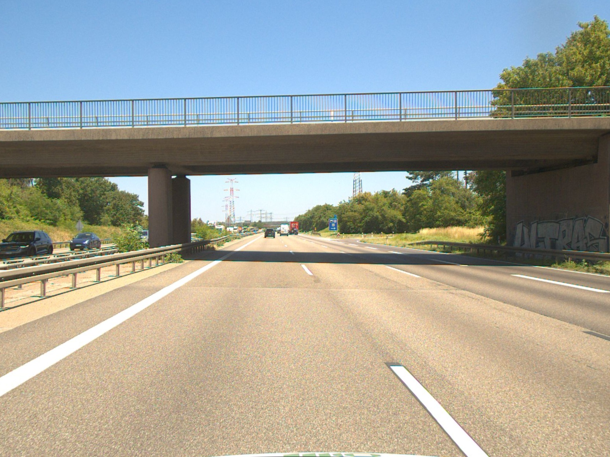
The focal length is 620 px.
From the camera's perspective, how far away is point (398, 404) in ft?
17.9

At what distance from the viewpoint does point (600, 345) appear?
8.65m

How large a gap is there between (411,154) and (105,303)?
2033cm

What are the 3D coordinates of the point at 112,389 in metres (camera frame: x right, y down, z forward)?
(-1.81, 1.44, 5.78)

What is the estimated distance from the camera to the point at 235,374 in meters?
6.54

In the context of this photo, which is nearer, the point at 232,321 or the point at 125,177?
the point at 232,321

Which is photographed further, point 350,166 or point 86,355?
point 350,166

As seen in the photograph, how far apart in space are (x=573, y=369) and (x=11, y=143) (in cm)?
2883

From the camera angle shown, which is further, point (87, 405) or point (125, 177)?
point (125, 177)

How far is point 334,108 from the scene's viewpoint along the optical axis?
28.2 meters

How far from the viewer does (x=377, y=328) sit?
32.2 feet

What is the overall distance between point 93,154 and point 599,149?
24505mm

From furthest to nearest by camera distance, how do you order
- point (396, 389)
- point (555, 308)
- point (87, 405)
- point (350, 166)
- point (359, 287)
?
point (350, 166) > point (359, 287) > point (555, 308) > point (396, 389) > point (87, 405)

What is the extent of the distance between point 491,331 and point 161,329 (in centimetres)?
514

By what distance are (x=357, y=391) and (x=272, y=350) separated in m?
2.32

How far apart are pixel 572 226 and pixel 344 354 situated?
27.5 meters

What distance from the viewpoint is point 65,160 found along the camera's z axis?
30921mm

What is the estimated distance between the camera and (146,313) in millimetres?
11099

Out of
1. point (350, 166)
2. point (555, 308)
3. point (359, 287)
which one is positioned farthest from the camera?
point (350, 166)

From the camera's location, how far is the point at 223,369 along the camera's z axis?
22.4 ft

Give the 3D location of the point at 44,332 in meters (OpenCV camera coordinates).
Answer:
(-3.77, 1.44, 8.89)

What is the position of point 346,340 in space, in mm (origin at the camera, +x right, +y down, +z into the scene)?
(579, 1498, 8667)

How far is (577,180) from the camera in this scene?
102ft
